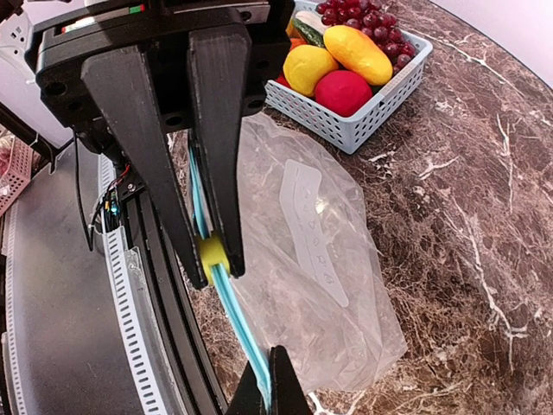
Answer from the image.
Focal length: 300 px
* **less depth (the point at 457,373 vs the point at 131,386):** The point at 457,373
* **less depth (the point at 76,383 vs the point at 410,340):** The point at 410,340
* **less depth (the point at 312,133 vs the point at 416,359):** The point at 416,359
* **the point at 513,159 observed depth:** 31.6 cm
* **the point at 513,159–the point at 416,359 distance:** 30.3 cm
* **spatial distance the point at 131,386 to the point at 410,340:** 36.6 cm
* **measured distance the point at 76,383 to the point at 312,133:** 55.0 cm
